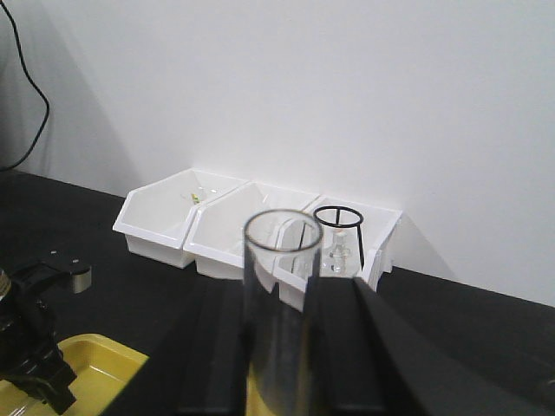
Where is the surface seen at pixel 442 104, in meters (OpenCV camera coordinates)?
(0.269, -0.147, 0.698)

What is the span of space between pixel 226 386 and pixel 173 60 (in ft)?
3.000

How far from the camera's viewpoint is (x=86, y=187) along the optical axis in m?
1.154

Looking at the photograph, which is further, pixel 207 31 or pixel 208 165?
pixel 208 165

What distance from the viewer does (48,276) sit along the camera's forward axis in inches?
16.39

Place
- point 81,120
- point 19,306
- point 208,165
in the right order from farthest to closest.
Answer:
point 81,120, point 208,165, point 19,306

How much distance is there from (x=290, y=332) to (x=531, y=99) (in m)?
0.680

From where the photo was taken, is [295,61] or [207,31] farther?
[207,31]

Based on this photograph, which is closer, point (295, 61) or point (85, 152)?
point (295, 61)

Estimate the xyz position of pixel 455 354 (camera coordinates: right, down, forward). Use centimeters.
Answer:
(24.6, 22.0, 59.4)

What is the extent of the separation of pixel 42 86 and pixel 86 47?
202 mm

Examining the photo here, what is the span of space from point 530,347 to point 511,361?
51mm

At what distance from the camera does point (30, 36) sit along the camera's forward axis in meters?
1.080

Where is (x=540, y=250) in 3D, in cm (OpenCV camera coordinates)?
(42.3, 8.9, 69.2)

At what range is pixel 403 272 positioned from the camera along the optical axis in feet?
2.602

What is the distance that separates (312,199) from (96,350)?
441 millimetres

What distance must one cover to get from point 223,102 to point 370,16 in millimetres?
334

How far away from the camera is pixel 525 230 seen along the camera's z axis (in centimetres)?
69.5

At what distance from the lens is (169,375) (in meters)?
0.079

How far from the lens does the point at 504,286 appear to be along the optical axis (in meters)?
0.734

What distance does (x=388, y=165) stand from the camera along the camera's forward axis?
30.12 inches

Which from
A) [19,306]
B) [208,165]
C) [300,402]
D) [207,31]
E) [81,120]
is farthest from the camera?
[81,120]

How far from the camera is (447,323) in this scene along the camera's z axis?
65.5 centimetres
